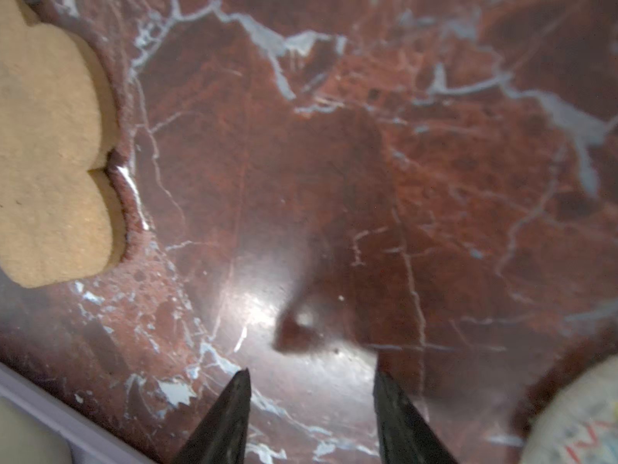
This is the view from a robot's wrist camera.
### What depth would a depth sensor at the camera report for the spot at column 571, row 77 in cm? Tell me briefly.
In this image, the depth of the spot at column 571, row 77 is roughly 6.5 centimetres.

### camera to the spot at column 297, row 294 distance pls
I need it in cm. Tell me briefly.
The spot at column 297, row 294 appears at a camera distance of 9.8 centimetres.

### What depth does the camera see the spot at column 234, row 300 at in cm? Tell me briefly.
Measured from the camera, the spot at column 234, row 300 is 10.7 centimetres away.

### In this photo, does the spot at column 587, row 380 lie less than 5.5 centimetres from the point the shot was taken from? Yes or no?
no

